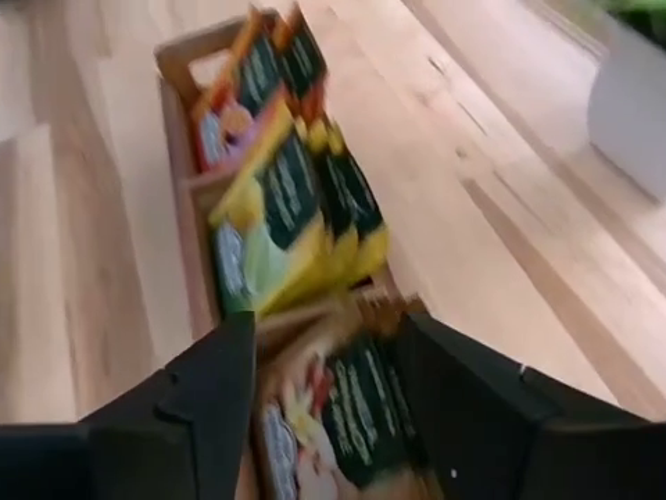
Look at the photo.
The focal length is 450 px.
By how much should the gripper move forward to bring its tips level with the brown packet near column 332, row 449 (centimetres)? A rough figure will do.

2 centimetres

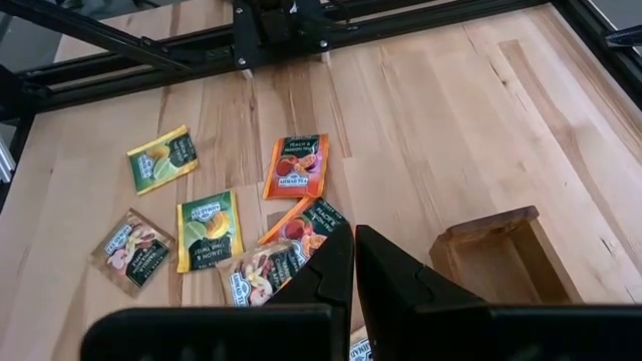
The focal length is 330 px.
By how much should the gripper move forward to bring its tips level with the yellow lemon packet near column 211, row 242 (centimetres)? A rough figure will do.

19 centimetres

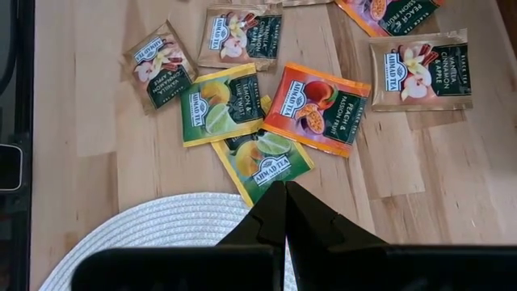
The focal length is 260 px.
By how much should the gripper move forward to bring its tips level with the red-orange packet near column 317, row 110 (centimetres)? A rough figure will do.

12 centimetres

